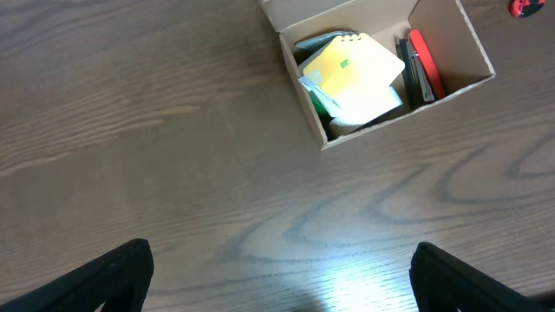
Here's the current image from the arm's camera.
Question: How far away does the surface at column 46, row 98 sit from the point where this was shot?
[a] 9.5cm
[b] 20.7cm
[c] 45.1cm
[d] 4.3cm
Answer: c

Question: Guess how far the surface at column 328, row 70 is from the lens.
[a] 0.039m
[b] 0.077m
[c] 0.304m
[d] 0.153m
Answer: c

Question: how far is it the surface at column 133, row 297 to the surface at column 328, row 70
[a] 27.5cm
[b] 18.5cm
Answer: a

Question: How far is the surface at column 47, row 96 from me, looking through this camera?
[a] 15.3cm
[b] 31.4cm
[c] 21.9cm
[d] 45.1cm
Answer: d

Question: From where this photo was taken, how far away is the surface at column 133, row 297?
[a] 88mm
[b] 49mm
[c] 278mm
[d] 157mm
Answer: a

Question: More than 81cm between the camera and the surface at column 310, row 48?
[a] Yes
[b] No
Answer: b

